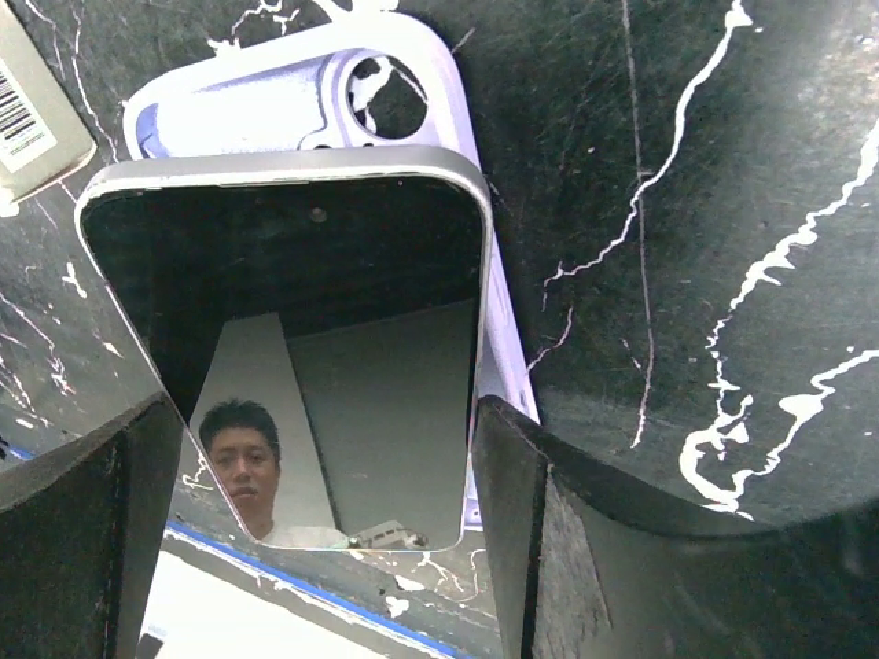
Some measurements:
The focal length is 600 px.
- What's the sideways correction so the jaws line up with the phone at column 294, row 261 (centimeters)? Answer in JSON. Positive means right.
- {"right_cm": -0.3}
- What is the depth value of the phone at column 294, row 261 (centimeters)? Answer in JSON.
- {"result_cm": 10.3}
